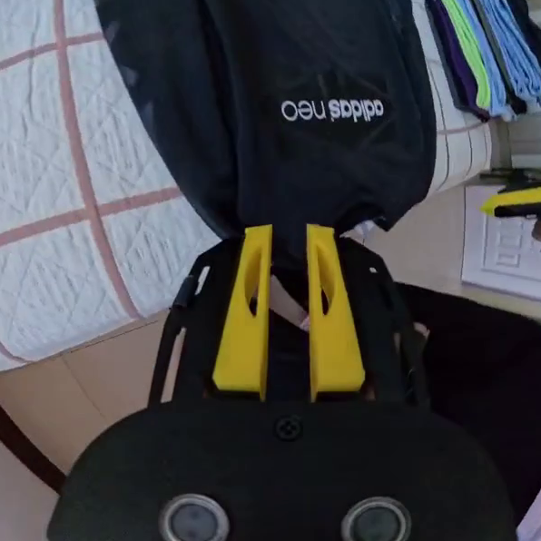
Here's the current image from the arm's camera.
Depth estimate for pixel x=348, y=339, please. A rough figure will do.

Pixel x=348, y=339 sits about 8 cm away.

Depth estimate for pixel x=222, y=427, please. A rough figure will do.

Pixel x=222, y=427 sits about 5 cm away.

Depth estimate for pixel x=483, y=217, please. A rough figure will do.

Pixel x=483, y=217 sits about 166 cm away.

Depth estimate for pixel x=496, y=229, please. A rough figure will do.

Pixel x=496, y=229 sits about 159 cm away.

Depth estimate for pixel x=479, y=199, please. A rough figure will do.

Pixel x=479, y=199 sits about 164 cm away.

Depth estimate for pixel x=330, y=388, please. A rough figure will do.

Pixel x=330, y=388 sits about 7 cm away.

